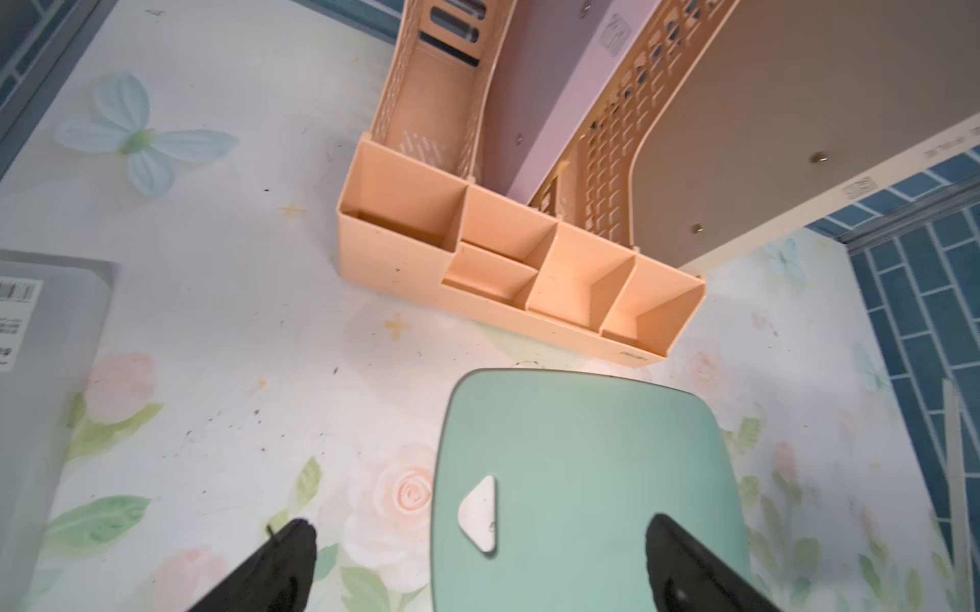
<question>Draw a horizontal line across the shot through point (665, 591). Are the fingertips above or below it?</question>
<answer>Above.</answer>
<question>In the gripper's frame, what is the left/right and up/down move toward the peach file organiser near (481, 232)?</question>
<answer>0.1 inches right, 0.8 inches up.</answer>
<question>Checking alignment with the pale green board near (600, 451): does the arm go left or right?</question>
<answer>Right.</answer>
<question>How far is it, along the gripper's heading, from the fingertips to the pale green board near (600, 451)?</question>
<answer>7.6 inches.</answer>
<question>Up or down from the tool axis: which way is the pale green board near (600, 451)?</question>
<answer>Down.</answer>
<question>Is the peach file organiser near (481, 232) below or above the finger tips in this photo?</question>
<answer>Above.</answer>
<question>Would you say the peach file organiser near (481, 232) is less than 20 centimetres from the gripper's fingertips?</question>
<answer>No.</answer>
